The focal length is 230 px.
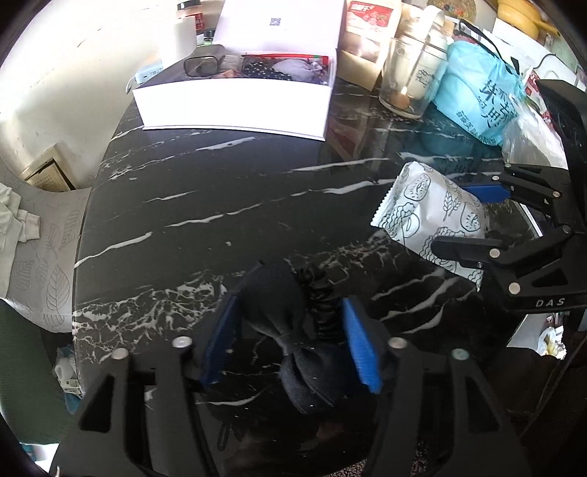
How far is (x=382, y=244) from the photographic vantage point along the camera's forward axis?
0.153m

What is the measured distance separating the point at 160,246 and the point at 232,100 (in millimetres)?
149

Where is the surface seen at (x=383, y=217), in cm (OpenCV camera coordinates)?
(5.8, -1.2, 13.3)

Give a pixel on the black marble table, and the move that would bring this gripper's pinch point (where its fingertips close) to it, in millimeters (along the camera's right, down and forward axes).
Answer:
(183,191), offset (-88, -72, 37)

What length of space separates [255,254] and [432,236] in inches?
4.64

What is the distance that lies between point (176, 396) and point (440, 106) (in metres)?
0.494

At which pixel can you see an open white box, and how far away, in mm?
[234, 98], 182 mm

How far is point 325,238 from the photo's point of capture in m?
0.153

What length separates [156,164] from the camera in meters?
0.185

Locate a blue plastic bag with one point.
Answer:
(477, 91)

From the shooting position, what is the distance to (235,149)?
0.196 m

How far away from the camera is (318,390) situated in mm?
84

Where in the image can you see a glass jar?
(403,80)

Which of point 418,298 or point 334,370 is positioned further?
point 418,298

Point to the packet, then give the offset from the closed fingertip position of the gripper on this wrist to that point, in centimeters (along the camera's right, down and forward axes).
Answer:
(429, 205), offset (8.9, -5.5, -0.6)

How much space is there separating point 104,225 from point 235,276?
13.3 cm

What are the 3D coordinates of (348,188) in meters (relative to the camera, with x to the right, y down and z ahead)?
(0.047, -0.040, 0.178)

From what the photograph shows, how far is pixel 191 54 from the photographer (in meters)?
0.241

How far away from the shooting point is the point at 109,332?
0.347 feet

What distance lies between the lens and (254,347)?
0.115 metres

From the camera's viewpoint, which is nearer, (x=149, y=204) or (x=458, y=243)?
(x=458, y=243)

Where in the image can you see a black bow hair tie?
[297, 330]

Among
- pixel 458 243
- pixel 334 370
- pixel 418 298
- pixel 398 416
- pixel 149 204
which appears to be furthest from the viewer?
pixel 149 204
